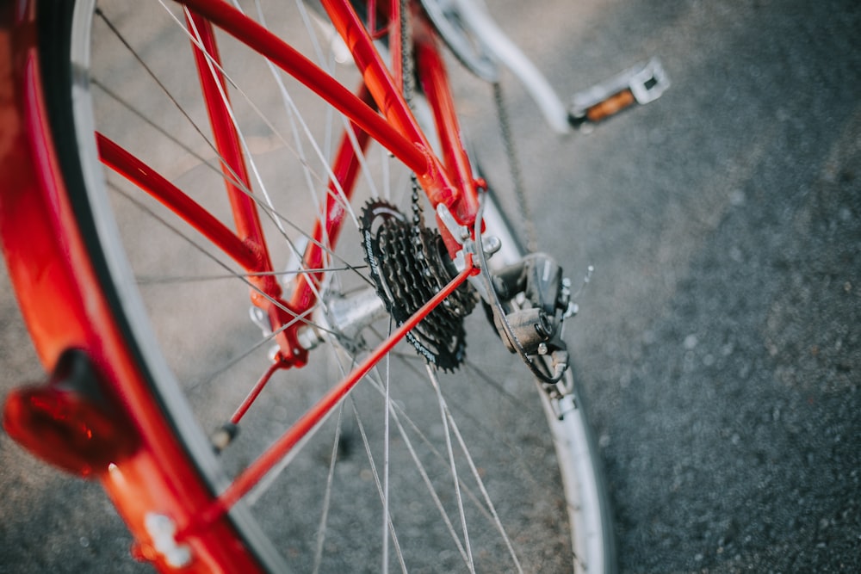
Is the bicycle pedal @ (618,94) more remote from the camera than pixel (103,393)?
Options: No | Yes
Yes
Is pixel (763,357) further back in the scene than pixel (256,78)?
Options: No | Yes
No
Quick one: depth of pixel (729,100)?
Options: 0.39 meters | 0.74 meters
0.74 meters
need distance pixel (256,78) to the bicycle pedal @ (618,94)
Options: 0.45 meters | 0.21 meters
0.45 meters
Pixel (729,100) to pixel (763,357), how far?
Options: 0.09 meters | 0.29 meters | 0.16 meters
0.29 meters
